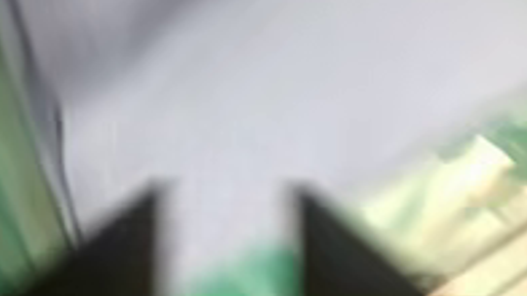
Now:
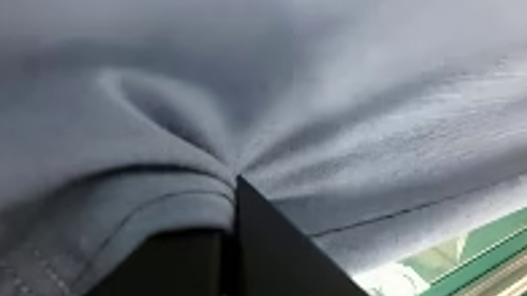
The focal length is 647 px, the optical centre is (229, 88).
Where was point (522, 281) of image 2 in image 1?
out of view
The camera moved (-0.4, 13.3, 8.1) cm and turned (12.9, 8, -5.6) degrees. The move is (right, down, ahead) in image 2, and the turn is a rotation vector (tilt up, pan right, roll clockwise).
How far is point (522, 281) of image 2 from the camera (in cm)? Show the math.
In image 1: out of view, so can't triangulate
Depth by eye ≈ 50.4 cm
